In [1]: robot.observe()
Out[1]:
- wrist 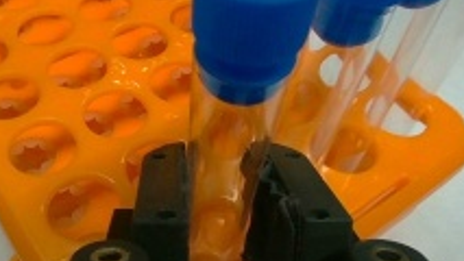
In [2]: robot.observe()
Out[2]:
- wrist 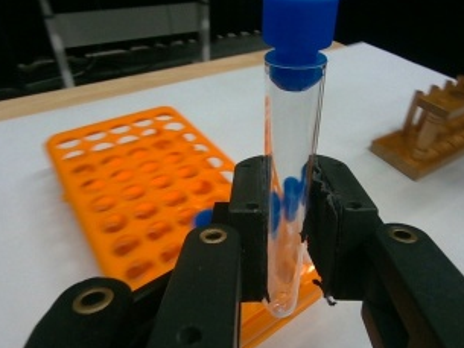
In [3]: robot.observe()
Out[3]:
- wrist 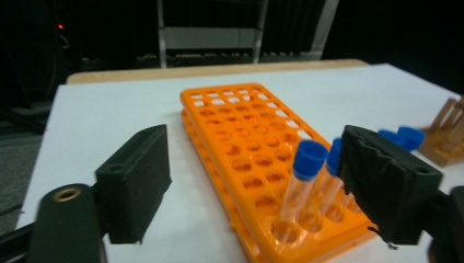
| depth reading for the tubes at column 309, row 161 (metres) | 0.124 |
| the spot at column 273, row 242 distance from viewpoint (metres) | 0.156 |
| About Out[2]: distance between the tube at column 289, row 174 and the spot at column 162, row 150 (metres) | 0.231 |
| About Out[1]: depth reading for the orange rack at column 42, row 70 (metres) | 0.141 |
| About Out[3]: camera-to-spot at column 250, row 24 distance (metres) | 2.181 |
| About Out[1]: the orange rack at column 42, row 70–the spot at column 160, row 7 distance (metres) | 0.048 |
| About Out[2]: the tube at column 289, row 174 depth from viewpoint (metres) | 0.078 |
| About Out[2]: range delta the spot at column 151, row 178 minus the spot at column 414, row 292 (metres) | 0.212 |
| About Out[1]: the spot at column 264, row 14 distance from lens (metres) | 0.050 |
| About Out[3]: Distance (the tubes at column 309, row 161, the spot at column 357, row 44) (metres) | 1.522 |
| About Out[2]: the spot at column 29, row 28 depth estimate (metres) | 1.889 |
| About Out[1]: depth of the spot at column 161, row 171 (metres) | 0.091 |
